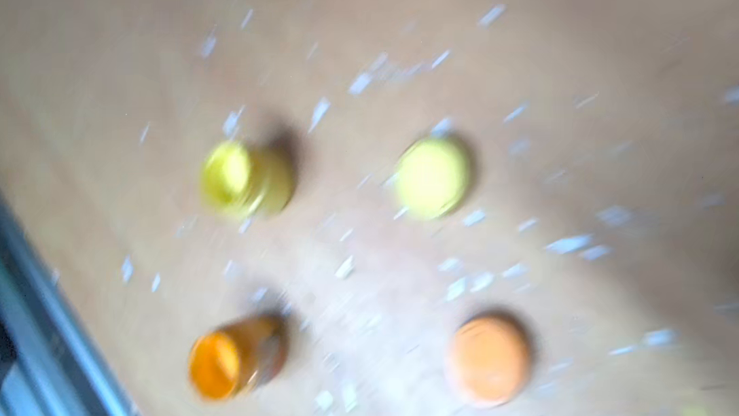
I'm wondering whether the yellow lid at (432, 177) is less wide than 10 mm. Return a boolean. false
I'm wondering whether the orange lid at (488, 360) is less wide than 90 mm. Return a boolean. true
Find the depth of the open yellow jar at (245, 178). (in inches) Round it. approximately 9 in
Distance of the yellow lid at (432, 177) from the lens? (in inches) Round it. approximately 8 in
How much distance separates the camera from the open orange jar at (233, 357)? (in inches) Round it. approximately 8 in
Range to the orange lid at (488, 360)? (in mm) approximately 191 mm
